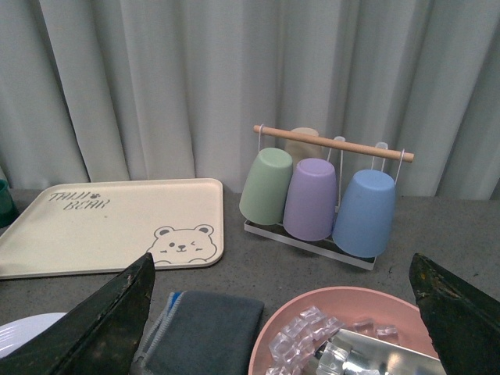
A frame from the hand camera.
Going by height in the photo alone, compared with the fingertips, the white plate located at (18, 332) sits lower.
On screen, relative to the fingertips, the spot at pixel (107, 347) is lower.
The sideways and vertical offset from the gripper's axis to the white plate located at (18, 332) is 28 cm to the left and 25 cm down.
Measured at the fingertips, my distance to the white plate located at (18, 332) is 41 cm.
